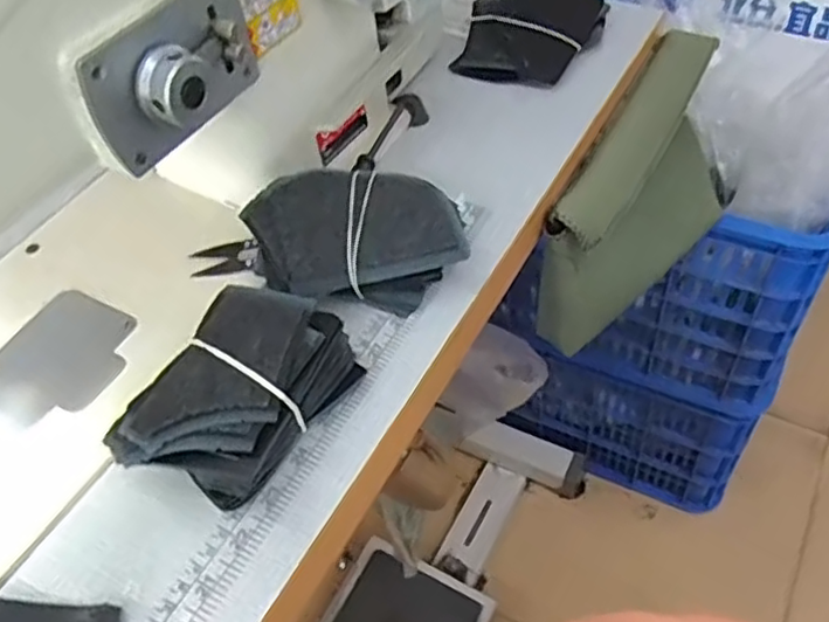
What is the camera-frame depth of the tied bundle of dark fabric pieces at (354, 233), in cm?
44.3
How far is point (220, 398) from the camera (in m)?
0.358
